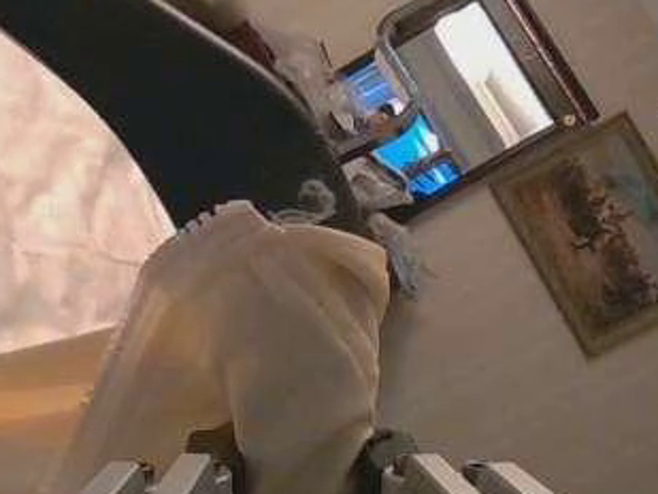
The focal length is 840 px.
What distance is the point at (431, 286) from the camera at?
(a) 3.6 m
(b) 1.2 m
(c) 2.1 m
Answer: a
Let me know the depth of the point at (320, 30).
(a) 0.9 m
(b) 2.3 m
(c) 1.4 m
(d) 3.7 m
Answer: d
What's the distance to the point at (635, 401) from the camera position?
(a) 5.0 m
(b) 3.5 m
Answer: b
